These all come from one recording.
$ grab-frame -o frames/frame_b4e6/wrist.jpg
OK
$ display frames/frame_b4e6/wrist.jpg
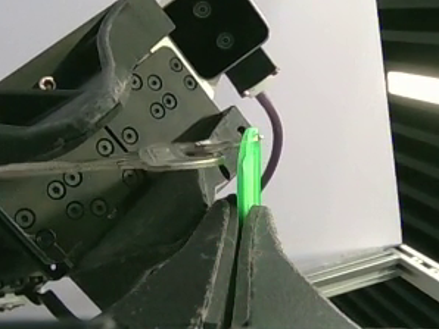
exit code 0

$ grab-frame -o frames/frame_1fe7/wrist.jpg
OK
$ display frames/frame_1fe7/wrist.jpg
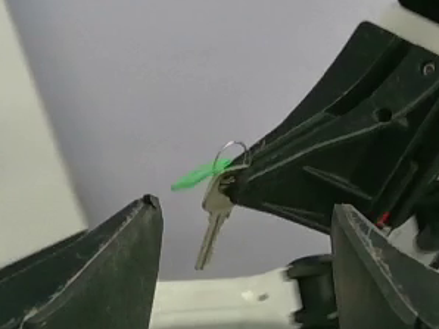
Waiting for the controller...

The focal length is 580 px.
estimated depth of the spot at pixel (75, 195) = 87.8 cm
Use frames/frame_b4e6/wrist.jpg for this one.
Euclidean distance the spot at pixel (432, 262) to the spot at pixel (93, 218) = 63.3 cm
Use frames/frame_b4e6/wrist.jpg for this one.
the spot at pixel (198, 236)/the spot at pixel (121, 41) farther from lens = The spot at pixel (121, 41)
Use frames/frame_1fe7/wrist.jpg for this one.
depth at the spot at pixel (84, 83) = 86.2 cm
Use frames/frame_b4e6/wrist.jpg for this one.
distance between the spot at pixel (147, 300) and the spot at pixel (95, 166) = 12.8 cm
